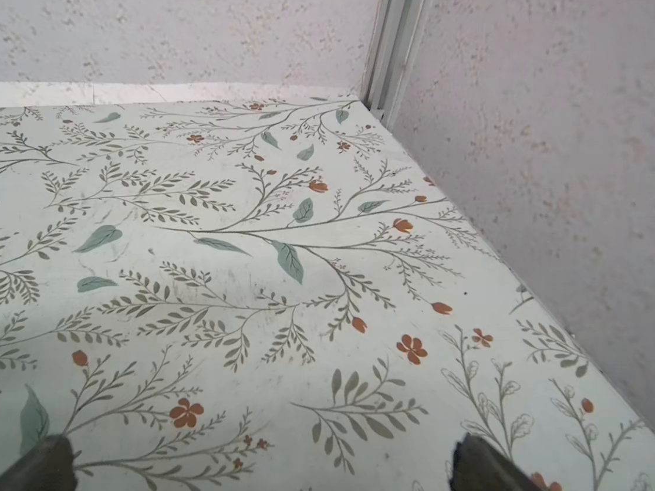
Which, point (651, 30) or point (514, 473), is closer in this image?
point (514, 473)

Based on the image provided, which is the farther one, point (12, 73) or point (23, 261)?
point (12, 73)

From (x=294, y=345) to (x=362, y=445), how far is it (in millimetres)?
58

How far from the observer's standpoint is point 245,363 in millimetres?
209

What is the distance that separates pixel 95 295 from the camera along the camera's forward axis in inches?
8.52

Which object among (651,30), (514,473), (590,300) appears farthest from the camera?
(590,300)

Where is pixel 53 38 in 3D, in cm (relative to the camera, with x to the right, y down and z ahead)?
(-28.2, -19.9, 36.0)

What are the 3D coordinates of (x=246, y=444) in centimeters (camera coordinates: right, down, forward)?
(-3.8, 8.6, 18.0)

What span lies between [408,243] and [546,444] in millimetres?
138

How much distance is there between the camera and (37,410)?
167mm

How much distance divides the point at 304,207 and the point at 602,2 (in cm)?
23.8

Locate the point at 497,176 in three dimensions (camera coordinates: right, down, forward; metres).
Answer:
(0.151, -0.060, 0.389)

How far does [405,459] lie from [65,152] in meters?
0.33

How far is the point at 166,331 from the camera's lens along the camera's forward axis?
0.21 metres

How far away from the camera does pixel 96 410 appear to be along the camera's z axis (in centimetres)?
17.4

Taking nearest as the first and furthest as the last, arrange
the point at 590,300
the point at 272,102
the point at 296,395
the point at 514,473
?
the point at 514,473 → the point at 296,395 → the point at 590,300 → the point at 272,102

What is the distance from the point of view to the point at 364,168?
371 millimetres

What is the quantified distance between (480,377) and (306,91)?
1.257 feet

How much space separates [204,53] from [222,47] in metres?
0.02

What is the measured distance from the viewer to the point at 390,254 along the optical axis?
292 mm

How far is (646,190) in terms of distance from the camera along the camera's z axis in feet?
0.93

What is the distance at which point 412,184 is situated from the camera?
1.195ft

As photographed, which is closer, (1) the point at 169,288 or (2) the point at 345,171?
(1) the point at 169,288
